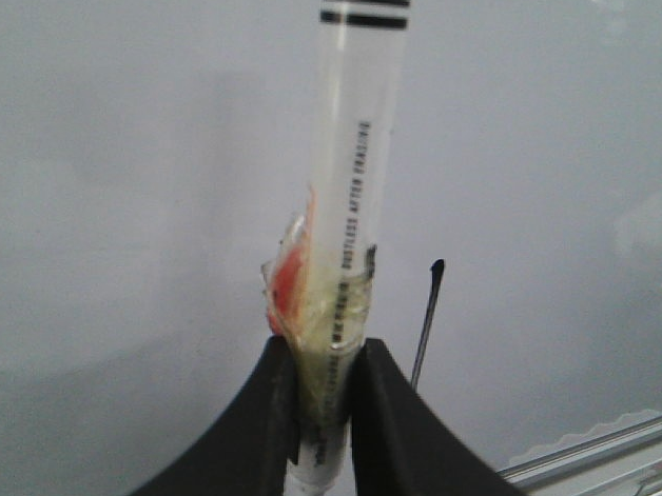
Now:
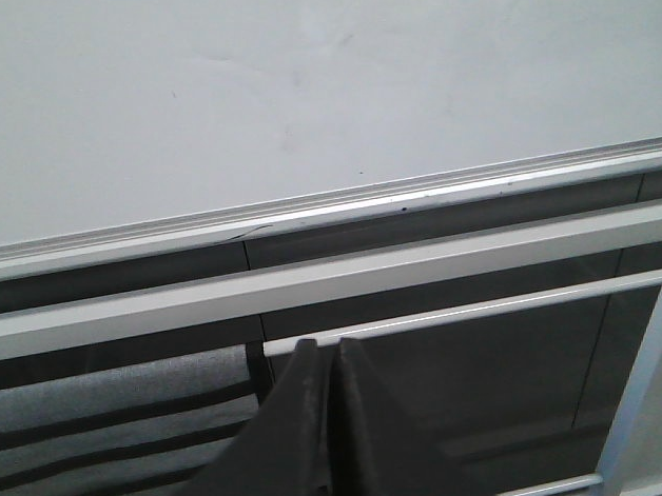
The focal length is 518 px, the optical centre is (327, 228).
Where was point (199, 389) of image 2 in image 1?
out of view
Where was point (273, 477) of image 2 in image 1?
on the gripper
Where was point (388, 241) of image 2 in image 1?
out of view
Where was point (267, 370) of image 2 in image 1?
out of view
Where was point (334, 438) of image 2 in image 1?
on the gripper
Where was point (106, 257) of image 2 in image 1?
out of view
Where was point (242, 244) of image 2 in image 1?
out of view
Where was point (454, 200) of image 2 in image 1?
out of view
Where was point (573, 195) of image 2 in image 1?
out of view
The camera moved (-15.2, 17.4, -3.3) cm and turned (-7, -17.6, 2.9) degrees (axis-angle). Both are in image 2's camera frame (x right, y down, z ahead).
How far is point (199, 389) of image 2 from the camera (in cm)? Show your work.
Same point in image 1: out of view, so can't triangulate
Depth by eye: about 34.2 cm
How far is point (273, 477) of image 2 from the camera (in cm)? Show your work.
Same point in image 1: it moves with the camera, so can't triangulate
Depth by eye: about 6.5 cm
